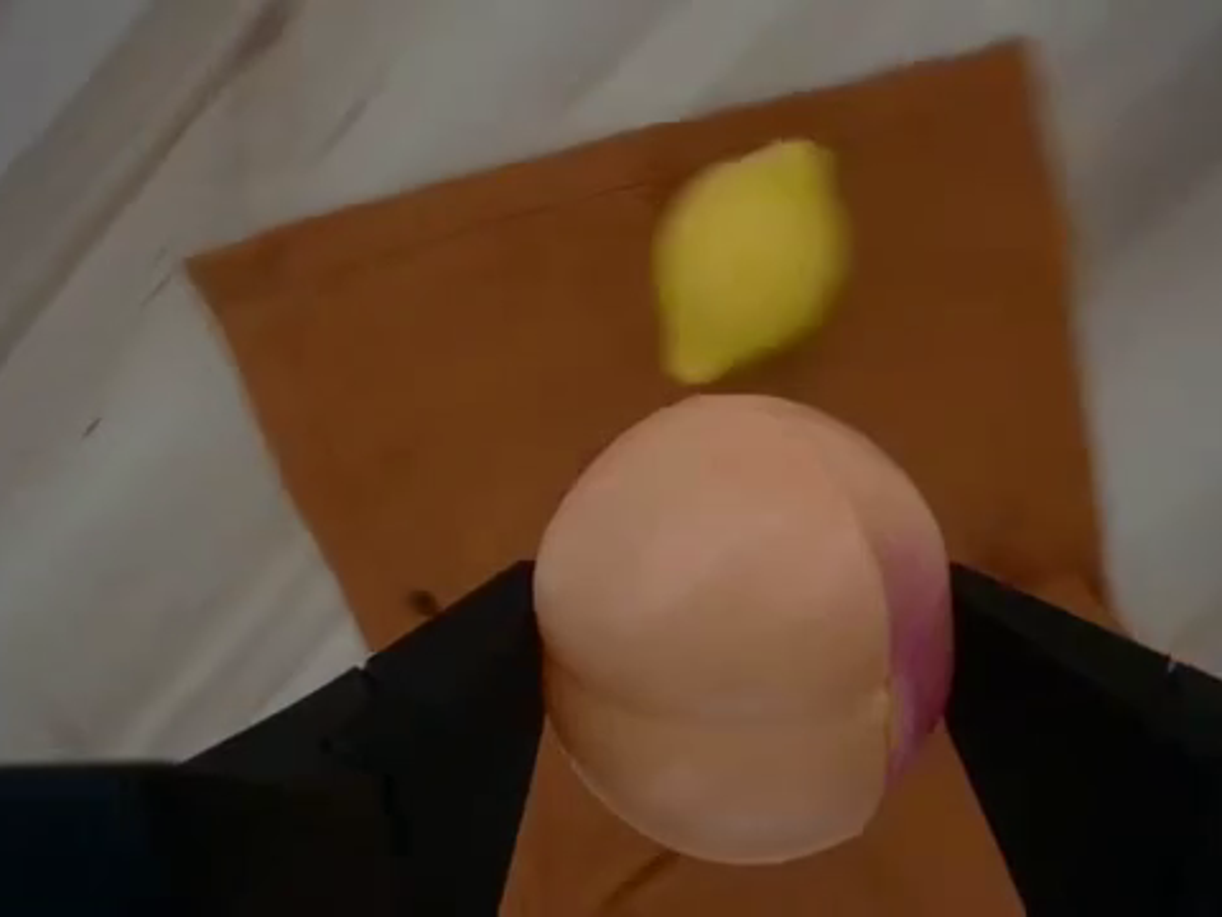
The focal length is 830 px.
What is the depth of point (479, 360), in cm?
22.2
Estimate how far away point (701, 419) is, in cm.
9.3
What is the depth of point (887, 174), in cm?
22.2
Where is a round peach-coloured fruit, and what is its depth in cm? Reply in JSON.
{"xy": [742, 625], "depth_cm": 8.1}
